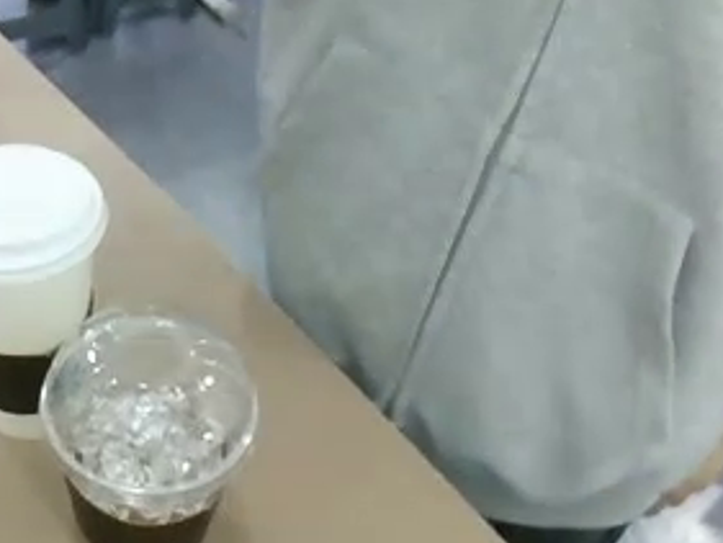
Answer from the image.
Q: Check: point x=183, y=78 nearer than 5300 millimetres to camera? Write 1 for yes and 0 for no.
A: 1
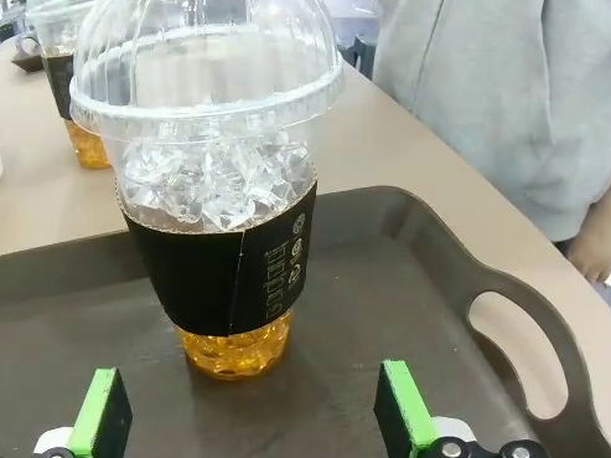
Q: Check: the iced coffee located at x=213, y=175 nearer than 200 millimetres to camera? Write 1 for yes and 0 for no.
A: 1
